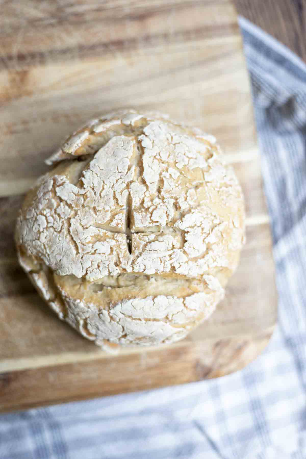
<question>How wide is the round bread loaf, so I know how far to open the claw?
1) 19.5 cm
2) 28.8 cm</question>
<answer>1</answer>
<question>What's the camera depth reading for the round bread loaf?
1) 52.7 cm
2) 26.5 cm</question>
<answer>1</answer>
